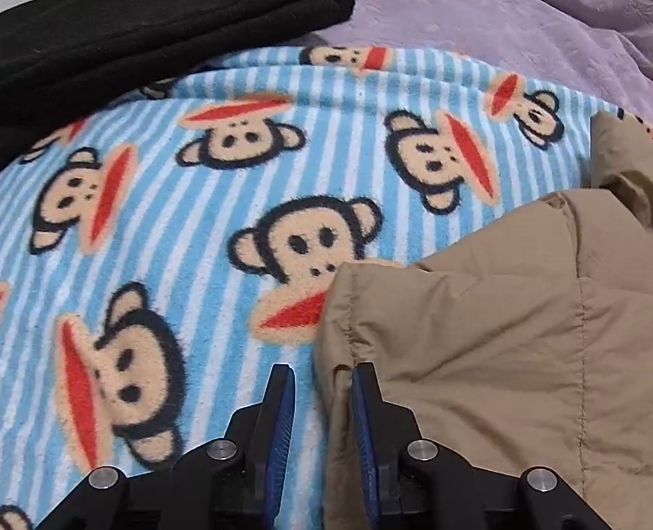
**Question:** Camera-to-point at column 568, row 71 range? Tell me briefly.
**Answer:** Around 338 mm.

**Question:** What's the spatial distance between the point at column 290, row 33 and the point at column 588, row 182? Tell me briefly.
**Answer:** They're about 265 mm apart.

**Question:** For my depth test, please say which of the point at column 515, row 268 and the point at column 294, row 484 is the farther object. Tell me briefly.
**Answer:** The point at column 515, row 268, by depth.

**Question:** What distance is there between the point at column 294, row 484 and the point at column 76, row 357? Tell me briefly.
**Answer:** Approximately 112 mm.

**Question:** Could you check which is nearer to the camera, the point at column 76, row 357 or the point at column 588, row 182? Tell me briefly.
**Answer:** The point at column 76, row 357 is in front.

